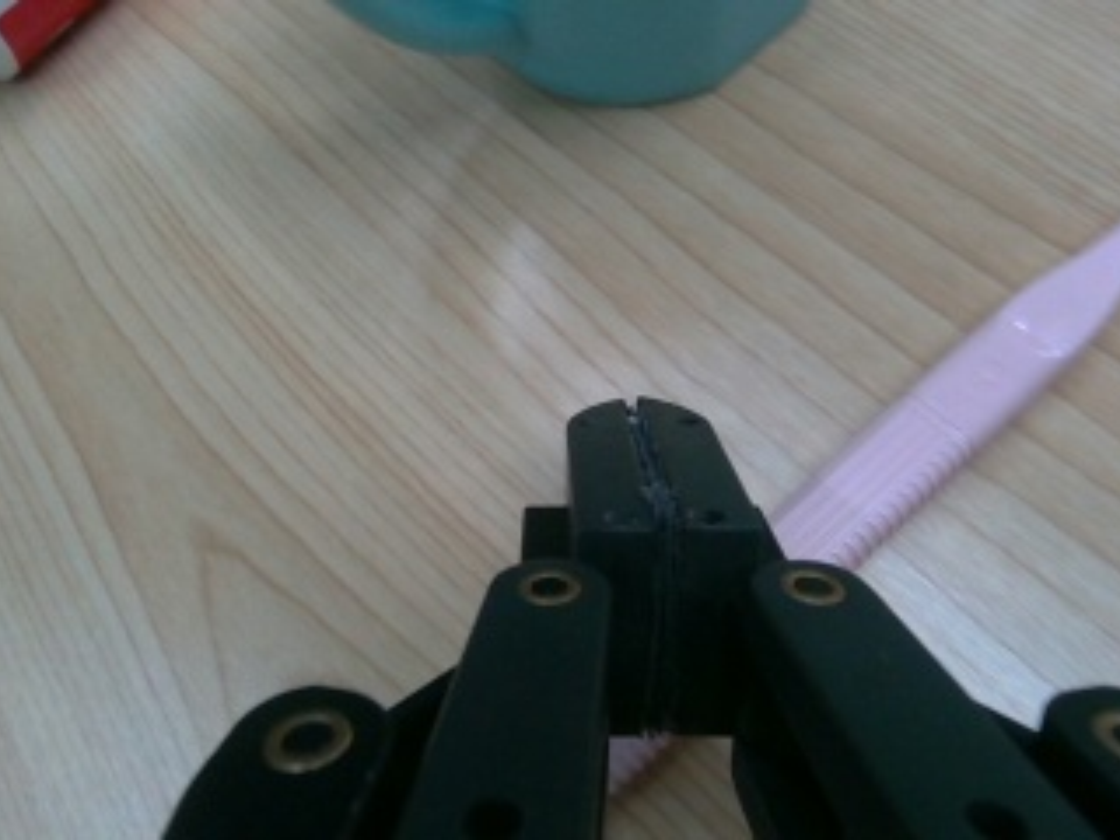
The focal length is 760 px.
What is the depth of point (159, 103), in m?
0.171
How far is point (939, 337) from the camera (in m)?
0.118
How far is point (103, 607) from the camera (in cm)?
12.2
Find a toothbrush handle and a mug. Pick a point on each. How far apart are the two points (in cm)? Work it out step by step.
Toothbrush handle: at (946, 404), depth ≈ 11.3 cm
Mug: at (579, 36), depth ≈ 13.2 cm
Gap in the image plane ≈ 8.4 cm
Depth gap = 13.2 - 11.3 = 1.9 cm
Straight-line distance = √(gap in the image plane² + depth gap²) = √(8.4² + 1.9²) = 8.6 cm
